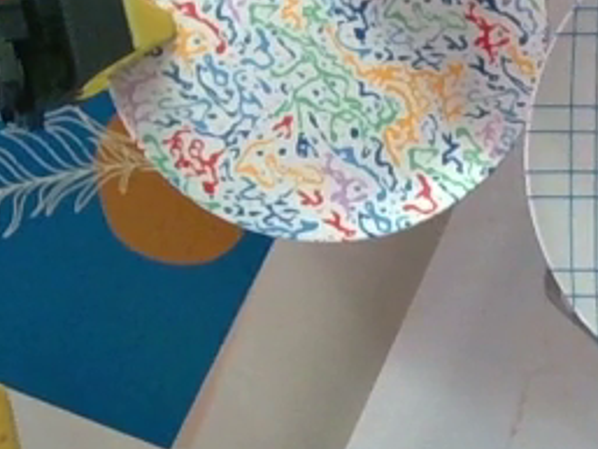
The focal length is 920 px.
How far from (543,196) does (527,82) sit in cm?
9.2

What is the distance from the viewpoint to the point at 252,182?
1.635 feet

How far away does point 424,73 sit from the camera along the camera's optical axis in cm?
50.7

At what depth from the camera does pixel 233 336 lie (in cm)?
87.7

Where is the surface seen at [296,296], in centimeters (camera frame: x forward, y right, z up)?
(89.7, -0.1, -6.7)

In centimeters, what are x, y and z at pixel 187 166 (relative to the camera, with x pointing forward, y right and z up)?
(49.6, -5.9, 3.2)

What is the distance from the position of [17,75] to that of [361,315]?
550mm

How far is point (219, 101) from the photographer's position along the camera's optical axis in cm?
50.4

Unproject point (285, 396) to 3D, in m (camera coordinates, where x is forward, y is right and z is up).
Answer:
(0.905, -0.011, -0.162)

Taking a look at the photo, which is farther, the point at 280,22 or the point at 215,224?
the point at 215,224

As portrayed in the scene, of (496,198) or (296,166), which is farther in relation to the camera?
(496,198)

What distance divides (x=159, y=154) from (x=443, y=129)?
156 mm

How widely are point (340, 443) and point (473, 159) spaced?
50.5 cm

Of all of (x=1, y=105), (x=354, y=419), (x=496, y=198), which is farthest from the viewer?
(x=354, y=419)

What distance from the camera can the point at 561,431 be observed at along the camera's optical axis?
647 millimetres

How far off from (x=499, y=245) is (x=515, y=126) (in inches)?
12.26

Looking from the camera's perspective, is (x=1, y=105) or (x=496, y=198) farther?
(x=496, y=198)

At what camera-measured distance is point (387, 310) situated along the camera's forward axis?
0.938 meters

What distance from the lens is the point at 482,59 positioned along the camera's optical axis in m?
0.506

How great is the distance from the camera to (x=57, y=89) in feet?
1.539

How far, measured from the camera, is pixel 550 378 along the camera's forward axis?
67.7 centimetres

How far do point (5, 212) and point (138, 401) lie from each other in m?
0.205

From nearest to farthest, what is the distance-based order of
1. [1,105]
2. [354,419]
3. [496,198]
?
1. [1,105]
2. [496,198]
3. [354,419]
